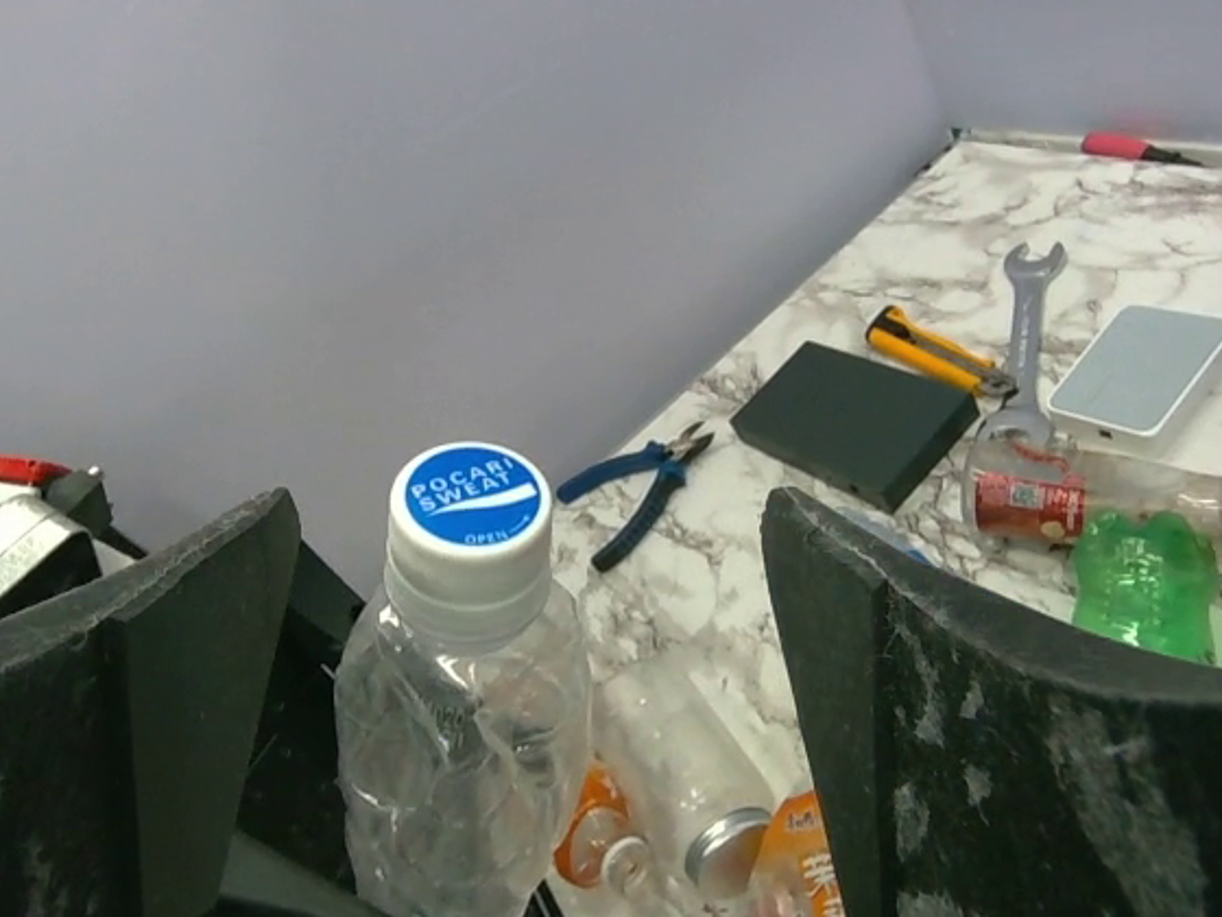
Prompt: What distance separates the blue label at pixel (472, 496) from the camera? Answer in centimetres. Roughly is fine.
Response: Close to 15 centimetres.

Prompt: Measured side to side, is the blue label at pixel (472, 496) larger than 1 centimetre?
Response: Yes

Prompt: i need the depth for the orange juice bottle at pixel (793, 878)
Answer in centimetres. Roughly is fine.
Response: 41 centimetres from the camera.

